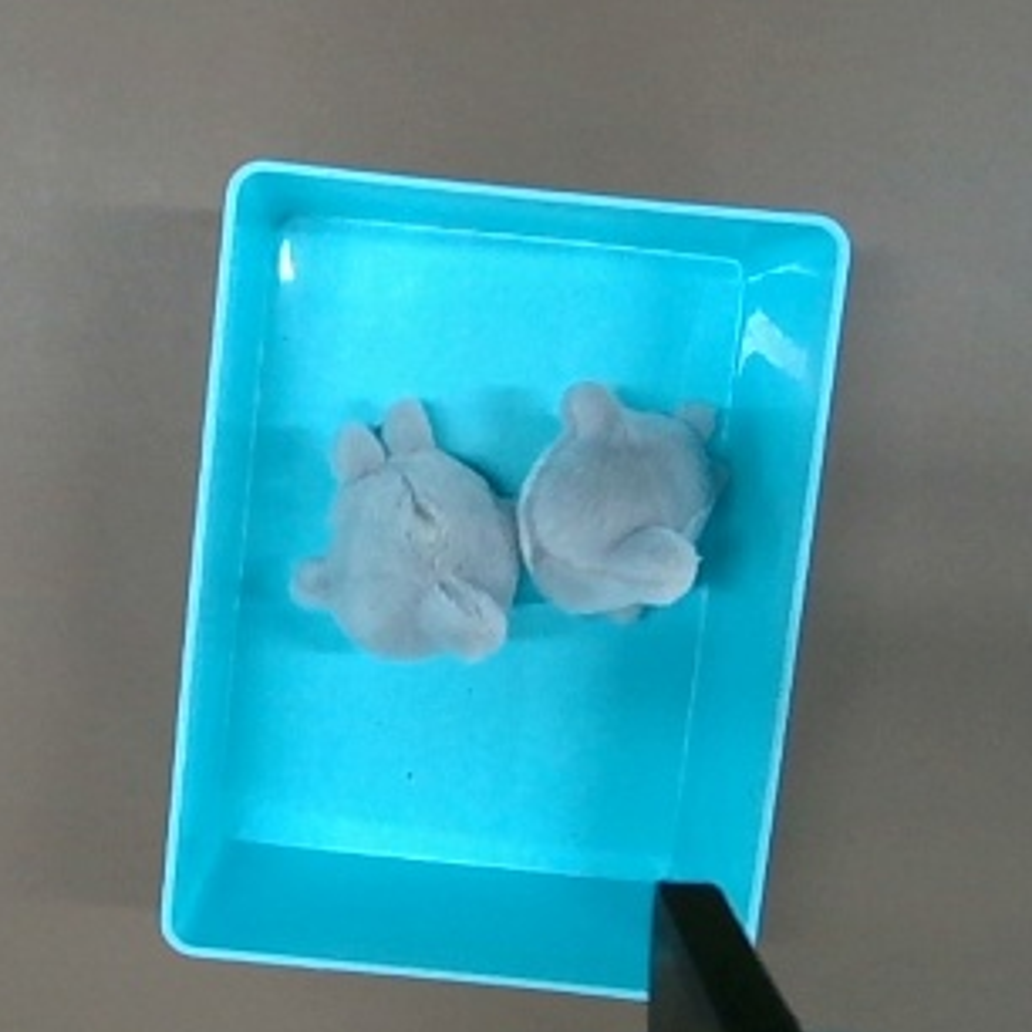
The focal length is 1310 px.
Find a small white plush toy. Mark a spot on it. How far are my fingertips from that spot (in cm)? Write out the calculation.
Where the fingertips would meet: pixel (265, 957), depth ≈ 16.4 cm
Small white plush toy: pixel (416, 581), depth ≈ 54.6 cm
Ahead = object depth − fingertip depth = 54.6 − 16.4 = 38.2 cm
Right of the fingertips ≈ 3.9 cm
Down from the fingertips ≈ -1.3 cm
Total distance = √(ahead² + right² + down²) = √(38.2² + 3.9² + (-1.3)²) = 38.4 cm
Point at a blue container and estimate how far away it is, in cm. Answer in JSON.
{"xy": [477, 821], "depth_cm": 63.2}
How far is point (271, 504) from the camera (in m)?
0.619
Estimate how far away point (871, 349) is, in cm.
60.7
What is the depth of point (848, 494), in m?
0.613
